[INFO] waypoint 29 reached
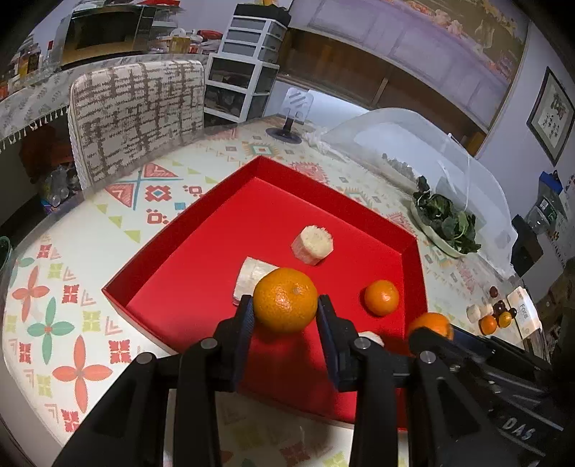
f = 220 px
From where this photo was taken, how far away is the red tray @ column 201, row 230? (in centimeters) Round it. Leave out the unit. 19
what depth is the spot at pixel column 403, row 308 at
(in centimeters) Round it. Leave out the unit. 21
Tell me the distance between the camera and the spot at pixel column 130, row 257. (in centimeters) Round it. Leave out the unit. 15
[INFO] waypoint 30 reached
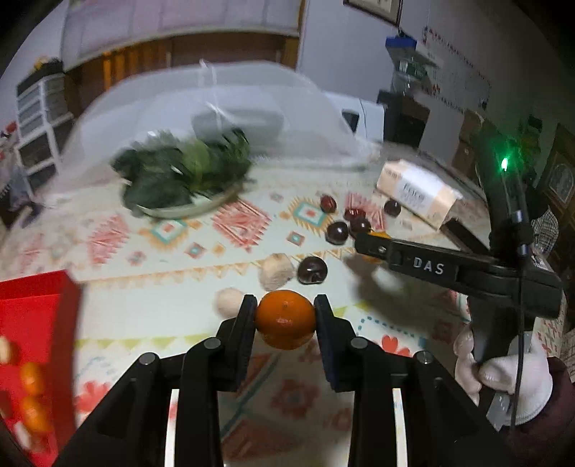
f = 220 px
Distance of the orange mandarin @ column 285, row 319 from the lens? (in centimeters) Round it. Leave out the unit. 10
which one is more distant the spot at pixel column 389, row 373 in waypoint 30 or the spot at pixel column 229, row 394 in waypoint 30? spot at pixel column 229, row 394 in waypoint 30
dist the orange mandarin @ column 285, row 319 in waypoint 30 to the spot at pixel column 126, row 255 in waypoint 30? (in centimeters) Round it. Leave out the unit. 21
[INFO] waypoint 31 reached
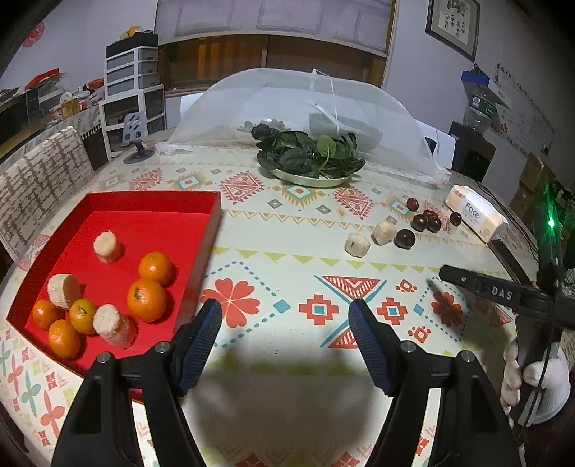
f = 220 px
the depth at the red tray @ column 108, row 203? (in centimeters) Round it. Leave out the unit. 25
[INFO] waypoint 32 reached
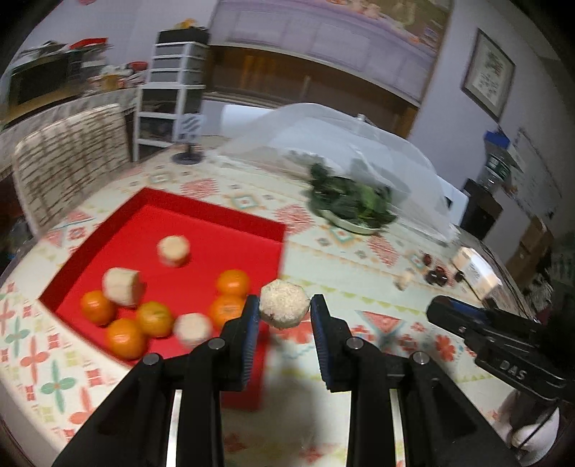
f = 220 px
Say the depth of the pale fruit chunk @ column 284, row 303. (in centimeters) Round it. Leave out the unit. 12
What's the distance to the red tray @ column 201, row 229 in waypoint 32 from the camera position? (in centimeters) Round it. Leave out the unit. 29
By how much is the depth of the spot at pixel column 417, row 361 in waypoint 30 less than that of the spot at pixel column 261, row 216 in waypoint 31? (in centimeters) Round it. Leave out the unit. 22
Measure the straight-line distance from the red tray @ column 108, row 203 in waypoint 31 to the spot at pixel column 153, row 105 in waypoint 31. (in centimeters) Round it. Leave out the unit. 128
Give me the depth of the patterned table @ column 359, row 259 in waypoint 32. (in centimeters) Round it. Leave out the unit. 35
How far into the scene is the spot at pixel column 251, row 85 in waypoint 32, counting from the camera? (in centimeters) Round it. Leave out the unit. 128
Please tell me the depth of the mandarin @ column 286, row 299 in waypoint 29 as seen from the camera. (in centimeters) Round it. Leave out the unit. 10
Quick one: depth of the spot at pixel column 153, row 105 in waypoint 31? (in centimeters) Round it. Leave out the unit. 102
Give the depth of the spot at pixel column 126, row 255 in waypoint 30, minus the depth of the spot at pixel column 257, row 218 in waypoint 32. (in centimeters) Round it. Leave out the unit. -10
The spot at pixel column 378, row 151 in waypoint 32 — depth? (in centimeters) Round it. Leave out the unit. 54
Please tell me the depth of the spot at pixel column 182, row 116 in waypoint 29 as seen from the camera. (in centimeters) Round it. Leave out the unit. 47
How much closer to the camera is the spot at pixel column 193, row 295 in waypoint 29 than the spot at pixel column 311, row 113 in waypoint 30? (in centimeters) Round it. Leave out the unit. 23
